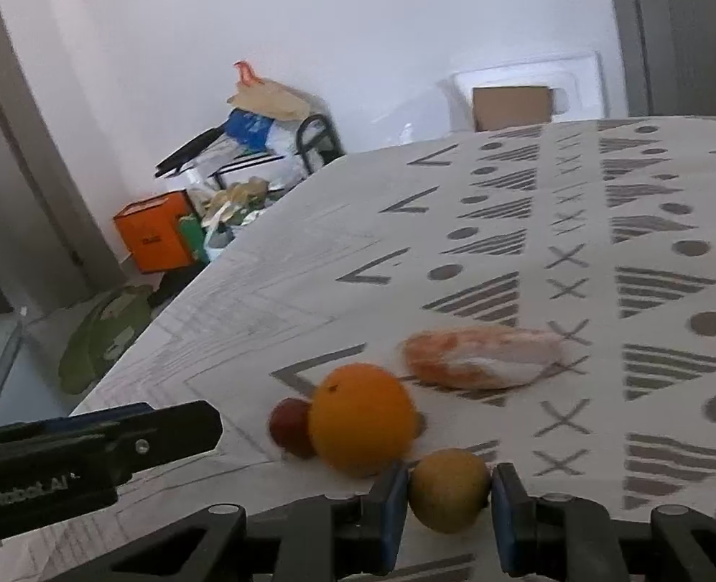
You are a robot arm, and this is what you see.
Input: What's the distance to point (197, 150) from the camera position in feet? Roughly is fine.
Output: 6 feet
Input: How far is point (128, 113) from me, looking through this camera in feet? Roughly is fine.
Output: 7 feet
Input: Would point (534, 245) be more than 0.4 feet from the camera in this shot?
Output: yes
